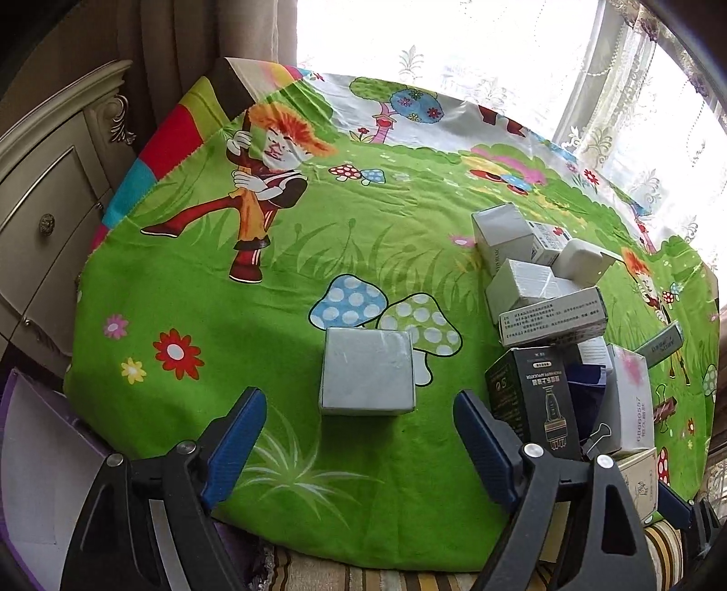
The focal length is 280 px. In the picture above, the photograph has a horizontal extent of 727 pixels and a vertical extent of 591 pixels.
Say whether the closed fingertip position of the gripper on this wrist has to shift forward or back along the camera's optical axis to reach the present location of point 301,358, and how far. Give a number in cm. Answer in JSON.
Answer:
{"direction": "forward", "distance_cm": 3.2}

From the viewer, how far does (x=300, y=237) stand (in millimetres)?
222

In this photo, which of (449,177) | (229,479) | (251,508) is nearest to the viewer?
(229,479)

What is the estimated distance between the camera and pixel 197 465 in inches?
2.51

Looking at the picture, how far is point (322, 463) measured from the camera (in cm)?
13.4

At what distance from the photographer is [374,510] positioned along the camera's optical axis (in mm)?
121

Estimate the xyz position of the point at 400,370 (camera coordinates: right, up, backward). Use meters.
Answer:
(0.020, -0.027, -0.130)

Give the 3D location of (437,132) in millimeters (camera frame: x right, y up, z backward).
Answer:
(137, 315, -398)

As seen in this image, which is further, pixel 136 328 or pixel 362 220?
pixel 362 220

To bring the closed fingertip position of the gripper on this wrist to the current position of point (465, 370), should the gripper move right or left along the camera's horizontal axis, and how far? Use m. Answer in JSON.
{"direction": "right", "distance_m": 0.070}

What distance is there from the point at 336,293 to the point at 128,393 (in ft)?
0.50

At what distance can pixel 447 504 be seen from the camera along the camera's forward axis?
0.12m

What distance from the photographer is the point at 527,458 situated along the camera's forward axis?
64 millimetres

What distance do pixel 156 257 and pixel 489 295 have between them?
0.25 metres

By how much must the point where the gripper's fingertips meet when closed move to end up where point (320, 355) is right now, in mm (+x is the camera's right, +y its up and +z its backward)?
(-22, 10, -35)

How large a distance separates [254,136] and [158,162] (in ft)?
0.39

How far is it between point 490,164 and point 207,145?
398 mm

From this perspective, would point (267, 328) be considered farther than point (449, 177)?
No

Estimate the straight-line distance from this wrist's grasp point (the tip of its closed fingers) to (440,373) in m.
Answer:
0.06

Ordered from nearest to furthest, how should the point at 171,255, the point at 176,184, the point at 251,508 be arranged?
the point at 251,508 < the point at 171,255 < the point at 176,184

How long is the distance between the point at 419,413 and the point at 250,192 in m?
0.24

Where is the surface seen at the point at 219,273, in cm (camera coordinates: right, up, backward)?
(-10.3, 3.0, -18.9)

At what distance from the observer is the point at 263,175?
0.26m

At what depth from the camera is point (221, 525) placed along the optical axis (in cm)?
10.6

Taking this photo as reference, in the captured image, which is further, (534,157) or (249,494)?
(534,157)

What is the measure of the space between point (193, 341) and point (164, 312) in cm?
2.9

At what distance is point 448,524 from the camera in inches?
4.60
